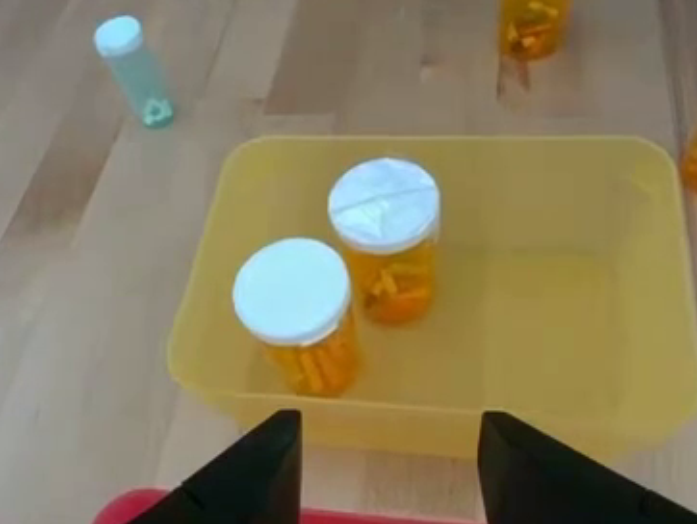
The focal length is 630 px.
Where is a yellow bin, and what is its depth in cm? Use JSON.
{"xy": [551, 341], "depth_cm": 28.6}
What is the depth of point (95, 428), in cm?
30.2
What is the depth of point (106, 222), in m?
0.37
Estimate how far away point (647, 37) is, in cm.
37.6
